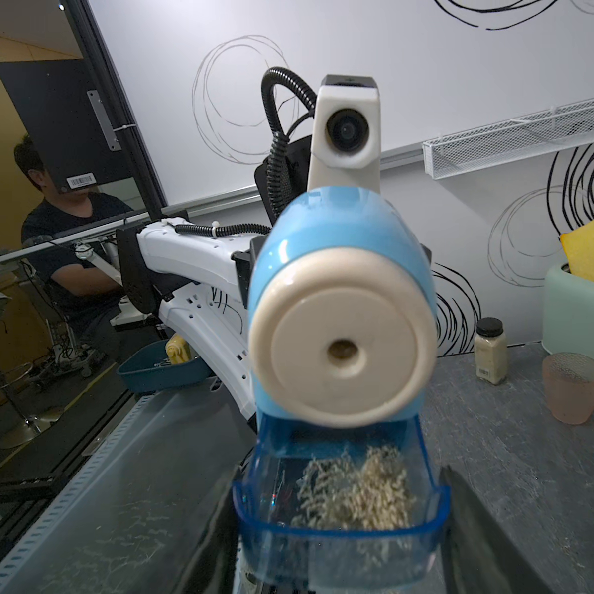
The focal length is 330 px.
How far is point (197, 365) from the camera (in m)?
0.796
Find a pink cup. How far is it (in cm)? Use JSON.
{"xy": [571, 387], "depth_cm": 47.0}
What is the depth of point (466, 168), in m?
0.562
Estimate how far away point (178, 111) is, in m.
0.626
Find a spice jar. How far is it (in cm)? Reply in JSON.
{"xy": [491, 357], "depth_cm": 57.9}
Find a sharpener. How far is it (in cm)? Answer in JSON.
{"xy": [339, 290], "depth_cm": 7.8}
